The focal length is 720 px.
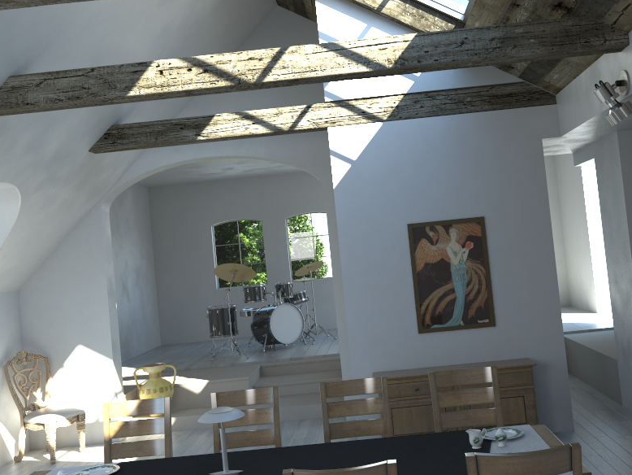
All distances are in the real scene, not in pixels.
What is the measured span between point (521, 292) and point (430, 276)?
2.87ft

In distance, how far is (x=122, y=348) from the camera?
11.6 meters

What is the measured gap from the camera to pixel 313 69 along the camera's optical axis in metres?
4.98

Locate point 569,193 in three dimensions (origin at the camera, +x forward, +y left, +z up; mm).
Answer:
(12252, -4397, 751)

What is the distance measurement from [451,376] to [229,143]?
14.4 feet

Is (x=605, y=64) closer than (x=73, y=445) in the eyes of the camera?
Yes

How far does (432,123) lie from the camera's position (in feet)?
22.5

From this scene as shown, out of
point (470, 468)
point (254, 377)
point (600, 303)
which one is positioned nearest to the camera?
point (470, 468)

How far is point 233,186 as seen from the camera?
1352 centimetres

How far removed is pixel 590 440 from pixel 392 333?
1994 millimetres

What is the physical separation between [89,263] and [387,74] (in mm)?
4772

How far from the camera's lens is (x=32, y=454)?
819 cm

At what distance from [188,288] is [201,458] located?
9.38 meters

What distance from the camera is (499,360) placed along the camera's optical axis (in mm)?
6750

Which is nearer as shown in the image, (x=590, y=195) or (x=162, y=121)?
(x=162, y=121)

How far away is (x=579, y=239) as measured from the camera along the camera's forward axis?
39.2ft

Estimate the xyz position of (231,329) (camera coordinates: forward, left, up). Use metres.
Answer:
(10.66, 1.24, -1.35)

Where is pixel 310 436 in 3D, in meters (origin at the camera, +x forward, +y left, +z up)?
(7.60, 0.05, -2.07)

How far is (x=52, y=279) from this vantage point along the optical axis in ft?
27.7

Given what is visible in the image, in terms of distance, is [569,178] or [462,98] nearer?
[462,98]

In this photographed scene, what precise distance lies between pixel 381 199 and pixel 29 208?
3370 millimetres

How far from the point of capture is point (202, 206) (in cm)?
1356

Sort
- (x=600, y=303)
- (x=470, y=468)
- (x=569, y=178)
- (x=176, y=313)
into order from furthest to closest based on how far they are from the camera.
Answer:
(x=176, y=313) → (x=569, y=178) → (x=600, y=303) → (x=470, y=468)
